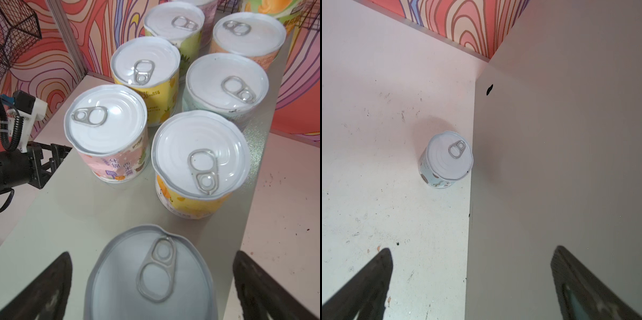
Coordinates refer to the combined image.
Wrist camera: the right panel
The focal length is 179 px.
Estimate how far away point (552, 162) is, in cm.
18.0
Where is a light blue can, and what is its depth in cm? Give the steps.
Pixel: (447, 158)
Edges: (428, 143), (463, 178)
Size in pixels = √((463 − 428)² + (178 − 143)²) = 49 px
Actual size ≈ 7.0 cm
Depth = focal length × actual size / size in pixels = 179 × 7.0 / 49 = 25.6 cm
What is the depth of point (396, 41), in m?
0.362
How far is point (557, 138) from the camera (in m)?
0.179
